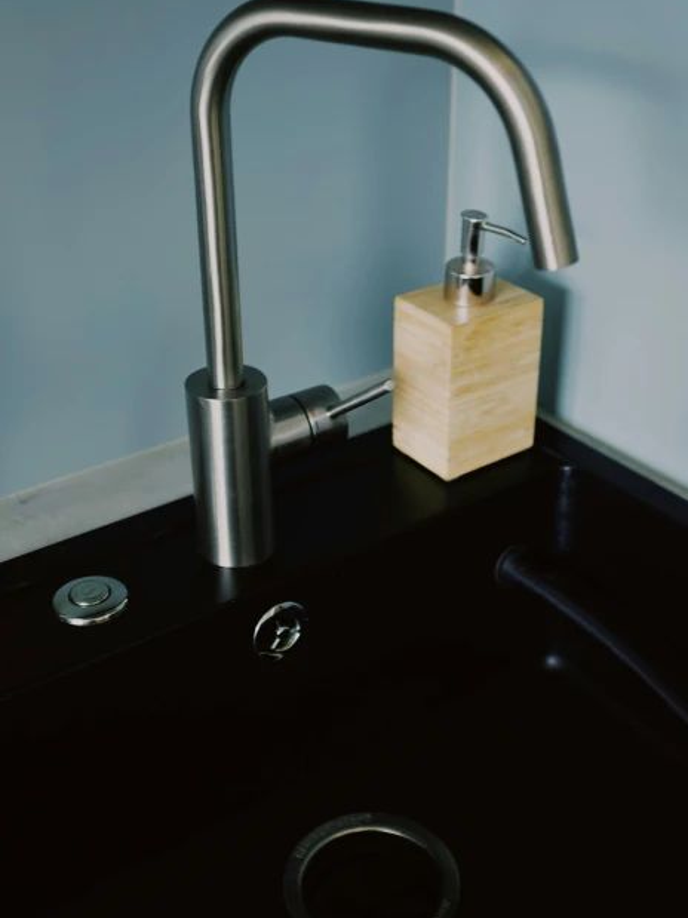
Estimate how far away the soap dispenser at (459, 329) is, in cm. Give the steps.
Edges: (471, 210), (465, 475)
Physical span ≈ 19.4 cm
Apparent span = √((471 − 465)² + (475 − 210)²) = 265 px
Focal length ≈ 1080 px
Depth = focal length × physical span / apparent span = 1080 × 19.4 / 265 = 79.1 cm
